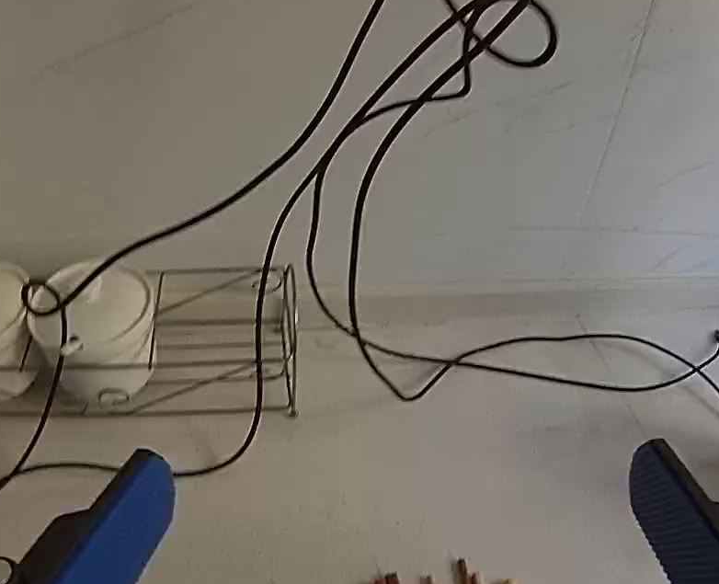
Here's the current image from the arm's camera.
depth to pixel (391, 320)	50.9 cm
lens-to-pixel (269, 59) distance	35.0 cm
distance camera to pixel (95, 252)	42.4 cm
pixel (40, 102) depth	33.7 cm
